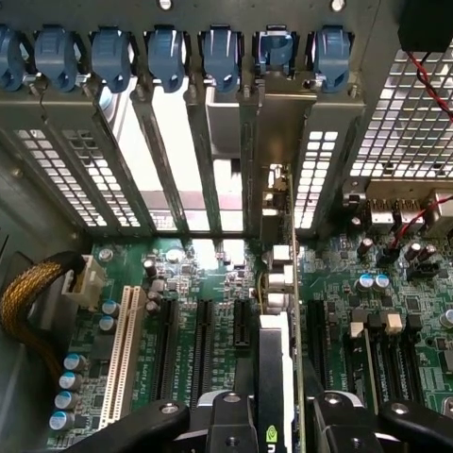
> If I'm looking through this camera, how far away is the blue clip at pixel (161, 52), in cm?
~13 cm
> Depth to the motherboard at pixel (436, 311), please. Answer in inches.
~8 in
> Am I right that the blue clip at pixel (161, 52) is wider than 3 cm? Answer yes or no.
no
